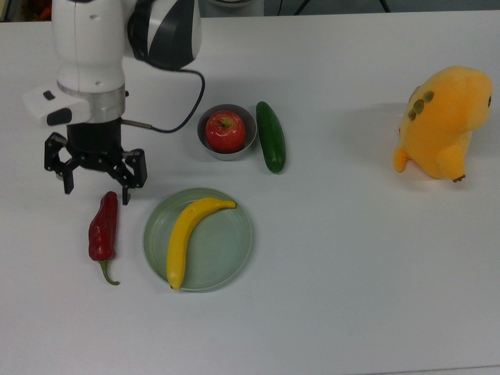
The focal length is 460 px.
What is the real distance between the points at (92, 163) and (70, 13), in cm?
24.2
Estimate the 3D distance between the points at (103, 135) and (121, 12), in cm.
17.2
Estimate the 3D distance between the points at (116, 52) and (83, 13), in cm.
6.2
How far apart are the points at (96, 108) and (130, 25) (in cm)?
12.1
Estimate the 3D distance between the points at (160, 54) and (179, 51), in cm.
2.9
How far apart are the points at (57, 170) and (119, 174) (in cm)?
10.1
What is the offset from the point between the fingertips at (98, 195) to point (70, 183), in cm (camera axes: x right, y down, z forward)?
-3.9, -2.0, -1.4
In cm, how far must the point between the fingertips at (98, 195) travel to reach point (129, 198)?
5.7
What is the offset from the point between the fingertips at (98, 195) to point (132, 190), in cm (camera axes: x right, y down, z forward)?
5.9, -0.8, -1.2
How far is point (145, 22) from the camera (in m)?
0.624
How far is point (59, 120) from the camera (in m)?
0.601
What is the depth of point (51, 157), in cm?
70.8
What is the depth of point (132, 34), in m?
0.631
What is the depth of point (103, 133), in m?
0.655
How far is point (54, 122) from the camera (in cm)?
59.9
